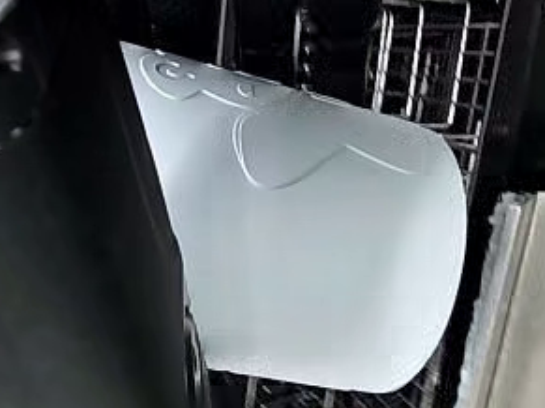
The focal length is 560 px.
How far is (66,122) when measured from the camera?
0.054 meters

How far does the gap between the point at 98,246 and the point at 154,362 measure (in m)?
0.021

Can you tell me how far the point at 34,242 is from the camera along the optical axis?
58 mm

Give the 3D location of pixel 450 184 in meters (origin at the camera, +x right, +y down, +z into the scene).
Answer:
(0.044, -0.005, 0.148)

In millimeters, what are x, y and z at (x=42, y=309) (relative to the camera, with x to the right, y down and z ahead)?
(-26, 12, 62)

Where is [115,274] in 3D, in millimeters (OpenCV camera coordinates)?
(-19, 8, 66)

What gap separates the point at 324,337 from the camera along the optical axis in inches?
5.48

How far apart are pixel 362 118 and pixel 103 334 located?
88mm

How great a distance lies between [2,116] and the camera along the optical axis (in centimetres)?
5.0

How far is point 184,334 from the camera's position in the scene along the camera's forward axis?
0.085 meters

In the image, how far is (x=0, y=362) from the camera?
0.065 m

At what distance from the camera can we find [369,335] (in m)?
0.144

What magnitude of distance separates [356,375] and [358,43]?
8.8 cm

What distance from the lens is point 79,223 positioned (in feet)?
0.195

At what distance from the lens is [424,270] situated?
0.145 metres
